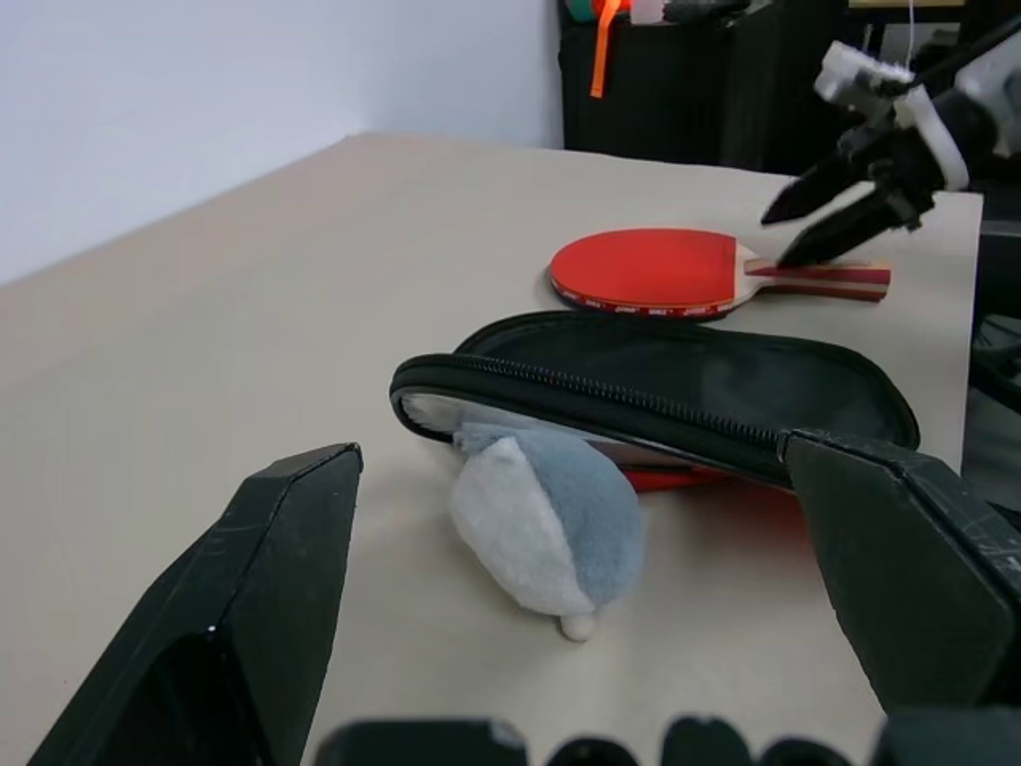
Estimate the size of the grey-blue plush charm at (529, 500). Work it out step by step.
Actual size ≈ 8.8 cm
Opposite edges: (454, 435), (629, 587)
Size in pixels = sqrt((629 - 454)^2 + (587 - 435)^2) = 232 px
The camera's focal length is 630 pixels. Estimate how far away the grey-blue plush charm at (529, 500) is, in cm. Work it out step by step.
Distance from the camera = focal length * actual size / size in pixels = 630 * 8.8 / 232 = 23.9 cm
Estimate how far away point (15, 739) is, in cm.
22.3
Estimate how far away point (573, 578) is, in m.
0.220
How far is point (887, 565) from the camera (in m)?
0.076
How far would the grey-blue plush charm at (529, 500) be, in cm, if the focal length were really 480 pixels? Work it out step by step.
Distance from the camera = focal length * actual size / size in pixels = 480 * 8.8 / 232 = 18.2 cm
